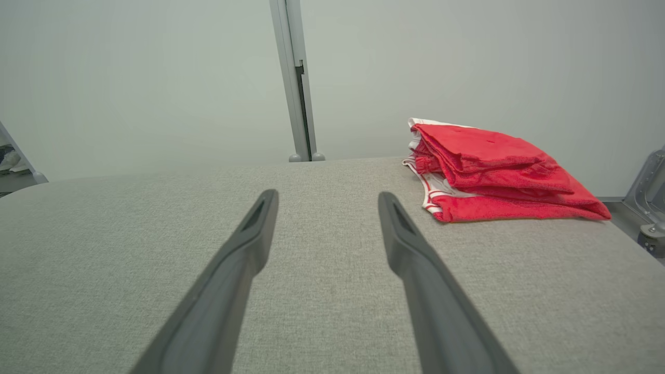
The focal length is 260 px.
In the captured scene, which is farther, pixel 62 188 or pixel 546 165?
pixel 62 188

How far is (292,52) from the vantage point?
2.050 feet

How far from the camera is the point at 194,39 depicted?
2.017 ft

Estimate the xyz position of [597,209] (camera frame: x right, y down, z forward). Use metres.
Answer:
(0.317, 0.030, 0.288)

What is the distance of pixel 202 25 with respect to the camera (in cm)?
59.7

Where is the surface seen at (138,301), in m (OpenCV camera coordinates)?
(-0.182, 0.111, 0.233)

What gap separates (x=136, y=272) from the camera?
0.855 ft

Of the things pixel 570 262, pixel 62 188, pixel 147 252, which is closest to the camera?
pixel 570 262

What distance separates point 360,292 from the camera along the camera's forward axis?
226mm

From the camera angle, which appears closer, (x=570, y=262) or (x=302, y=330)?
(x=302, y=330)

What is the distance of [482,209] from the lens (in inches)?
11.57

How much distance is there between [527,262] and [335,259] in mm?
187

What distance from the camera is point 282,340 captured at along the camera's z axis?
197 mm

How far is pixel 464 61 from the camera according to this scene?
1.979 ft

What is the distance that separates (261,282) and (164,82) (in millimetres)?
686

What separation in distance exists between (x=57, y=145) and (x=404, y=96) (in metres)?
1.116

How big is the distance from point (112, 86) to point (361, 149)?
0.726 m

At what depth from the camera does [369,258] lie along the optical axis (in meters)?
0.255

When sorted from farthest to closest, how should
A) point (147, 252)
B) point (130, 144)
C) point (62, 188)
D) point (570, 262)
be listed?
1. point (130, 144)
2. point (62, 188)
3. point (147, 252)
4. point (570, 262)

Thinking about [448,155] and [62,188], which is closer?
[448,155]

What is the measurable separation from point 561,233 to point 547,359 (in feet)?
0.512

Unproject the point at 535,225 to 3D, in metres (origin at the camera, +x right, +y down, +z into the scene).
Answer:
(0.232, 0.048, 0.281)

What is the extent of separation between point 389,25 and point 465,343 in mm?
663
